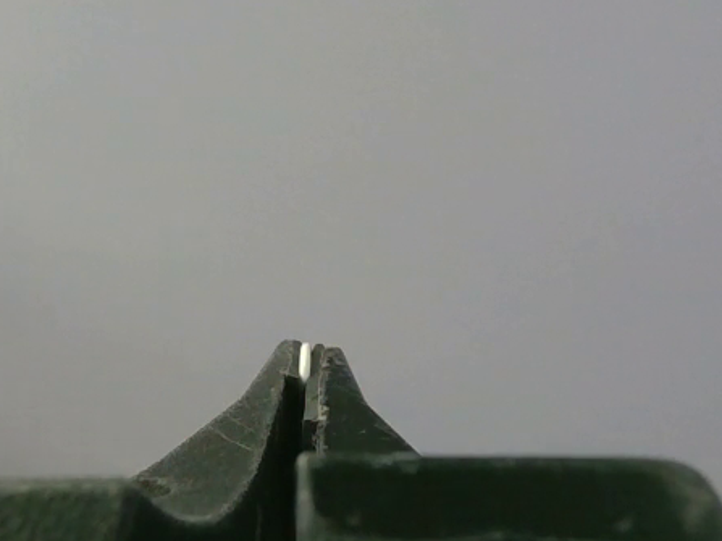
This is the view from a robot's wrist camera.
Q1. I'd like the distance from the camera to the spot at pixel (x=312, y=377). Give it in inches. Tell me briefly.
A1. Estimated at 4.9 inches.

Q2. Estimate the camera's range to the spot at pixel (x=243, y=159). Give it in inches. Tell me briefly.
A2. Roughly 25.5 inches from the viewpoint.

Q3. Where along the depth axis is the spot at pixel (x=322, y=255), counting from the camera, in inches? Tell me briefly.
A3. About 26.2 inches.

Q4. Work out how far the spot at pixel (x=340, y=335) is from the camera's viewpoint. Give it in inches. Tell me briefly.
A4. Close to 27.2 inches.

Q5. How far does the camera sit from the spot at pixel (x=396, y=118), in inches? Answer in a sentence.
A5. It's about 24.1 inches away.

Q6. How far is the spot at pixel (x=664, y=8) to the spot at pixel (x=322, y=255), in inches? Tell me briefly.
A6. approx 13.8 inches

